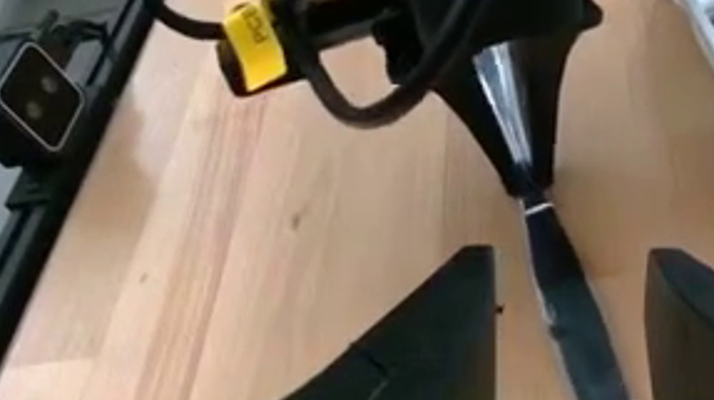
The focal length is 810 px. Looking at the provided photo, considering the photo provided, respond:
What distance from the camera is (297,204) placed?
0.36 metres

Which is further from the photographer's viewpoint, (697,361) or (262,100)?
(262,100)

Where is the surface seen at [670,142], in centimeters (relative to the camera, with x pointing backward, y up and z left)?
(-31.3, 2.3, -12.7)

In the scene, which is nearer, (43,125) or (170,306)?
(170,306)

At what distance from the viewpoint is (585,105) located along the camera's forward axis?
0.34 m

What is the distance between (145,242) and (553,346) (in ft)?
0.64

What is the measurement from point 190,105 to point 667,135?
0.814ft

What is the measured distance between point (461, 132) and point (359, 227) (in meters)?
0.06

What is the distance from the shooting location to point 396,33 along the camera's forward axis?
0.939ft

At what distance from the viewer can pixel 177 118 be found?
43.8 cm

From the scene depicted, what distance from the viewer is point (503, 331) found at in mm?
288

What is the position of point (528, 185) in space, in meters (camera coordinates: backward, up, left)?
(-0.308, 0.006, -0.067)

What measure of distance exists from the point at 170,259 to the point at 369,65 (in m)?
0.13

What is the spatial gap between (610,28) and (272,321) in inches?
7.94

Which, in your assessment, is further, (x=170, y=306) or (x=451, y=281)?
(x=170, y=306)

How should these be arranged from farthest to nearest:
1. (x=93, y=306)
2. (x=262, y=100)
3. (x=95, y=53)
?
(x=95, y=53) → (x=262, y=100) → (x=93, y=306)

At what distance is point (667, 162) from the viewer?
1.007ft

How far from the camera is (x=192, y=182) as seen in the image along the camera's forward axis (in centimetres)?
40.1

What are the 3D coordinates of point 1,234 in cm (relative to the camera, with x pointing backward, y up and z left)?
(-41.8, -1.6, 16.5)

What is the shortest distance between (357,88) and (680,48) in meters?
0.16

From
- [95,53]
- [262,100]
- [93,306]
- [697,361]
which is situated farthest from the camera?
[95,53]

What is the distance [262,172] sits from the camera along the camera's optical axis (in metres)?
0.39

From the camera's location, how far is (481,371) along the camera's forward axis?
86 mm
